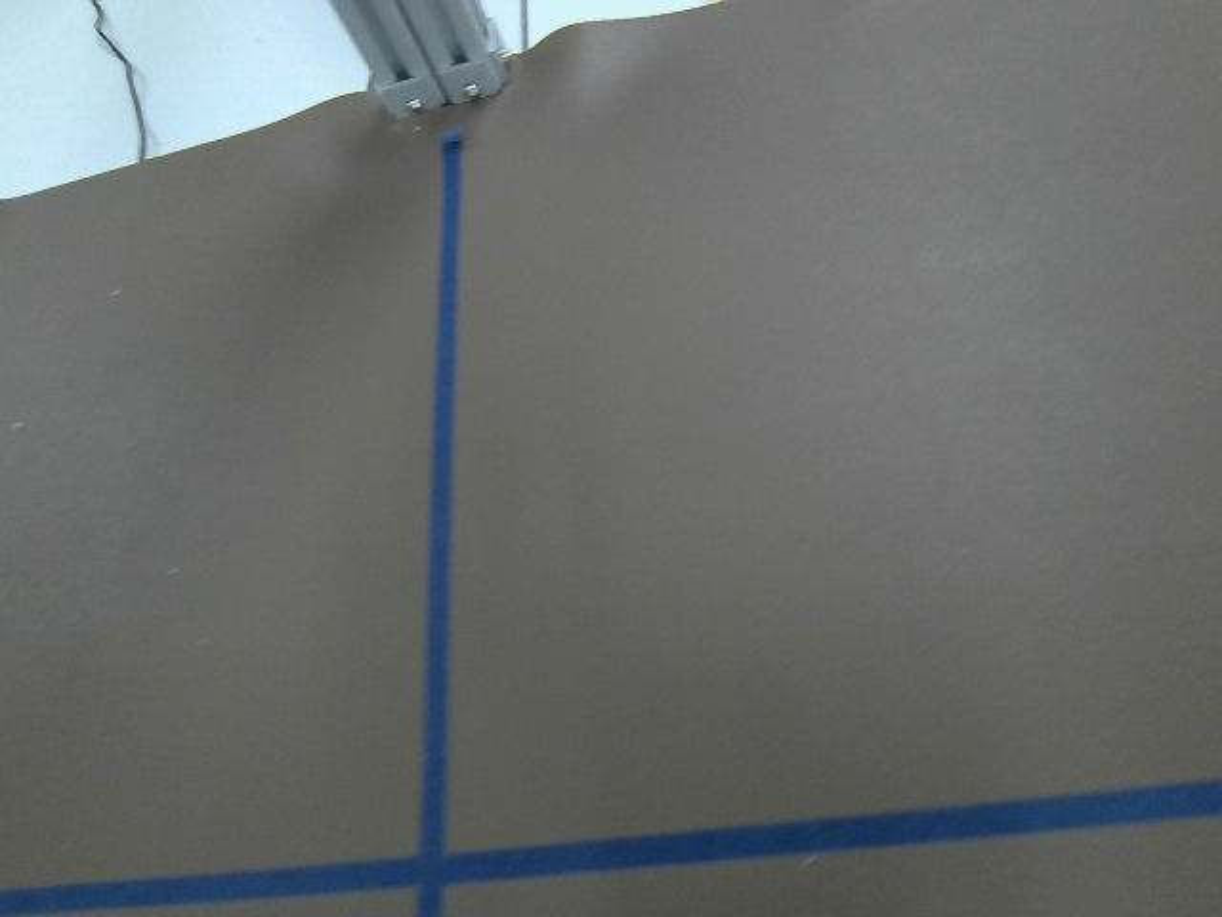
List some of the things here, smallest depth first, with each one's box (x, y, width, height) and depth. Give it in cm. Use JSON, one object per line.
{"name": "blue tape", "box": [445, 781, 777, 104], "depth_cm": 28.1}
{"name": "blue tape", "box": [418, 130, 46, 787], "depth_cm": 34.2}

